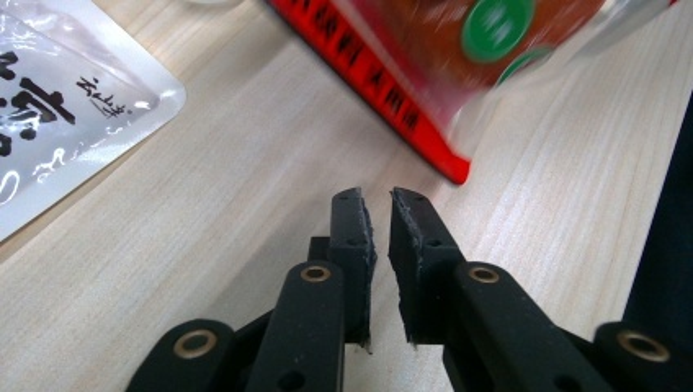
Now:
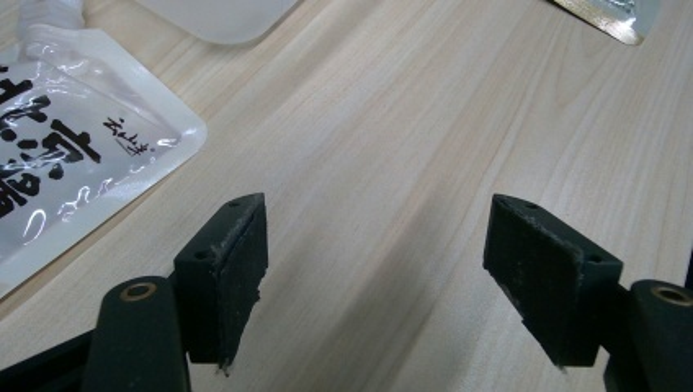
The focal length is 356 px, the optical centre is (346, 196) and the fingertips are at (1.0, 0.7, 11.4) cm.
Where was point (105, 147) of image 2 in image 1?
[79, 108]
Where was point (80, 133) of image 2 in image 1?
[52, 92]
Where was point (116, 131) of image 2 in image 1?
[91, 92]
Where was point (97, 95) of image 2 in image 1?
[68, 53]
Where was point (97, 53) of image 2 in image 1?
[66, 7]
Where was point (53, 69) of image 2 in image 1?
[18, 23]
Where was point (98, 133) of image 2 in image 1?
[72, 93]
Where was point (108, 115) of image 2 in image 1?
[81, 74]
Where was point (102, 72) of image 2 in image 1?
[72, 29]
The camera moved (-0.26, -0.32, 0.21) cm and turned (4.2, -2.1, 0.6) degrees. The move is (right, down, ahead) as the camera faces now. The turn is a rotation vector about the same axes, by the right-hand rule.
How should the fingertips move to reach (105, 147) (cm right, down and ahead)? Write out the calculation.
Match in image 1: (79, 108)
Lens distortion: small
Without the rotation = (79, 108) rotated by (-4.2, 2.1, -0.6) degrees = (102, 140)
Parallax in y = 140 − 147 = -7 px, too small to triangulate
Depth ≈ 12.6 cm
Right of the camera = (x − centre x) × depth ÷ focal length = (105 − 346) × 12.6 ÷ 356 = -8.5 cm
Down from the camera = (y − centre y) × depth ÷ focal length = (147 − 196) × 12.6 ÷ 356 = -1.7 cm
Offset = (right, down, depth) − fingertips = (-8.5, -1.7, 12.6) − (1.0, 0.7, 11.4) = (-9.5, -2.4, 1.2) cm
Between the fingers? no
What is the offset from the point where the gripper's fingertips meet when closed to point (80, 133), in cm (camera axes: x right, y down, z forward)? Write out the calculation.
Match in image 1: (52, 92)
Lens distortion: small
Without the rotation = (52, 92) rotated by (-4.2, 2.1, -0.6) degrees = (77, 125)
Parallax in y = 125 − 133 = -8 px, too small to triangulate
Depth ≈ 12.4 cm
Right of the camera = (x − centre x) × depth ÷ focal length = (80 − 346) × 12.4 ÷ 356 = -9.3 cm
Down from the camera = (y − centre y) × depth ÷ focal length = (133 − 196) × 12.4 ÷ 356 = -2.2 cm
Offset = (right, down, depth) − fingertips = (-9.3, -2.2, 12.4) − (1.0, 0.7, 11.4) = (-10.3, -2.9, 1.0) cm
Between the fingers? no
